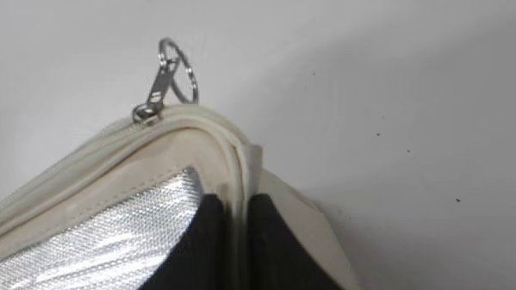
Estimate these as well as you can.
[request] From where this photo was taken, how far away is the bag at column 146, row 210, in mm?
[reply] The depth is 119 millimetres.
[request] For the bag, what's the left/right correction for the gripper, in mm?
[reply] Maybe 26 millimetres to the left.
